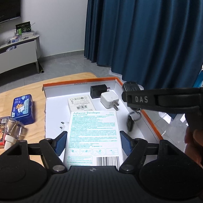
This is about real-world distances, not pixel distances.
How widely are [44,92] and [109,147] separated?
0.28 meters

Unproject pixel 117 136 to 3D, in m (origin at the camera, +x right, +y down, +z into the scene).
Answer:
(0.019, 0.042, 0.136)

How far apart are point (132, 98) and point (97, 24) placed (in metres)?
1.51

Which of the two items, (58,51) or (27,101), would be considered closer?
(27,101)

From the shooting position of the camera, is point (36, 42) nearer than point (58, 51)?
Yes

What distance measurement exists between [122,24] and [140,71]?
542 millimetres

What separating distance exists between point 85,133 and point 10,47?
4.263 feet

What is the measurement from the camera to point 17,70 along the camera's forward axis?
1274 mm

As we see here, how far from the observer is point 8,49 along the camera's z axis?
828 millimetres

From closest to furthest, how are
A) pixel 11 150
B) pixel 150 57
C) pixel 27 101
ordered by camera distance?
pixel 11 150
pixel 27 101
pixel 150 57

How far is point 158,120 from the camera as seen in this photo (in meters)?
0.89

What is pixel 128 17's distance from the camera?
0.95m

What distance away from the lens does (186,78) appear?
27.14 inches

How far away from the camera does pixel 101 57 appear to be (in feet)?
4.78

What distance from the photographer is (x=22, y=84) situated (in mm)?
1066

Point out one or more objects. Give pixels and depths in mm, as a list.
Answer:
- tray [78, 83]: 346 mm

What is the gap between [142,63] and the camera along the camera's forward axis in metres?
1.05

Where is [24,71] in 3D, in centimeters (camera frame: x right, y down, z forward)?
(-100.9, -40.8, 125.7)
